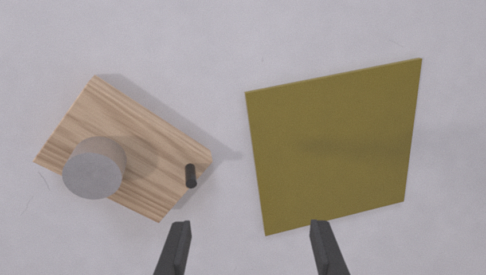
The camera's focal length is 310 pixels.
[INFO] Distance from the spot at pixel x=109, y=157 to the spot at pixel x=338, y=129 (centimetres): 13.1 cm
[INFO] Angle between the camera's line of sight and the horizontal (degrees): 62°
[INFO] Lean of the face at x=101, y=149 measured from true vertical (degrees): 0°
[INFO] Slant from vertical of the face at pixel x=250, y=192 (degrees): 90°
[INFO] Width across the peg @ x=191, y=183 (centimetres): 0.6 cm
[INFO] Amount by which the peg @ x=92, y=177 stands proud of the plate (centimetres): 1.7 cm
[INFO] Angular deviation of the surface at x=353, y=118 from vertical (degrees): 90°
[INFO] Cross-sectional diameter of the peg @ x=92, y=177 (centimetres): 2.5 cm
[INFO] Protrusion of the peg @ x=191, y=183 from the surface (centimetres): 1.6 cm
